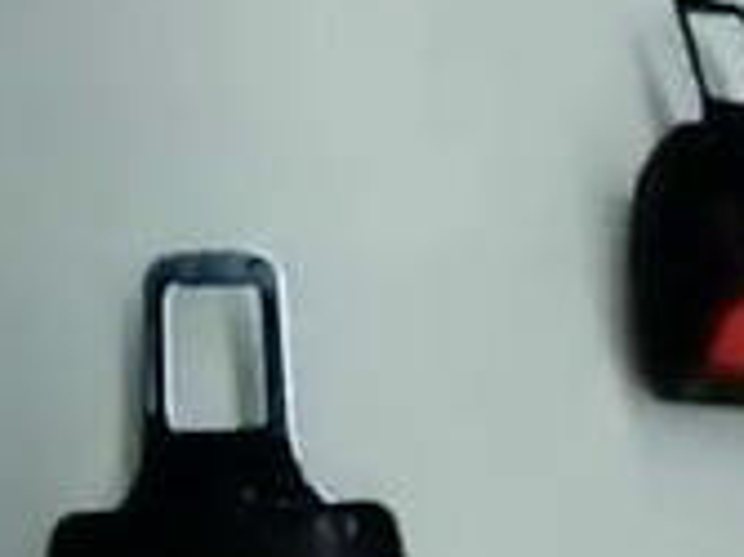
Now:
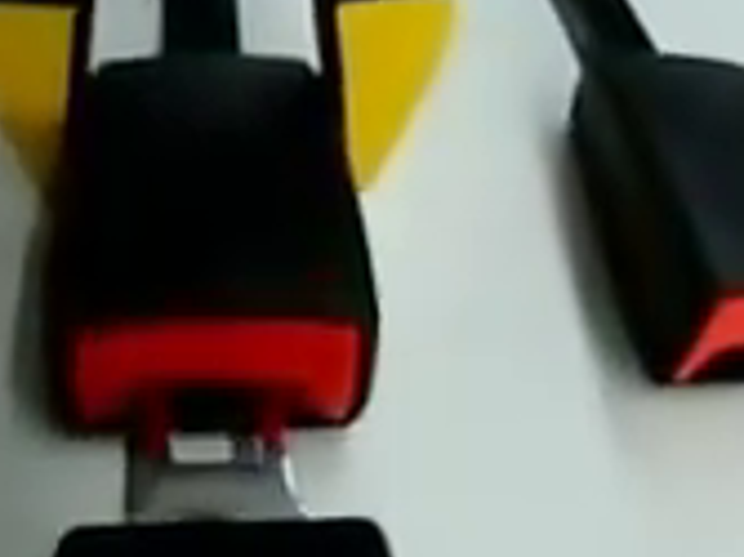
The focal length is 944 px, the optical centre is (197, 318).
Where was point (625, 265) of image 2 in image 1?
out of view
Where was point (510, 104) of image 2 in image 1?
out of view
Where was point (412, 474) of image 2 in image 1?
out of view
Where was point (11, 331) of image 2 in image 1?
out of view
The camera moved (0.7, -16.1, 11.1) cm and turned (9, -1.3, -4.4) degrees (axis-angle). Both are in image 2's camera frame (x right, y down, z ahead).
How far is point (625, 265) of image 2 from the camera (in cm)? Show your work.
In image 1: out of view, so can't triangulate
Depth ≈ 16.6 cm
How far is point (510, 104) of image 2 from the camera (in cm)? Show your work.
In image 1: out of view, so can't triangulate
Depth ≈ 20.4 cm
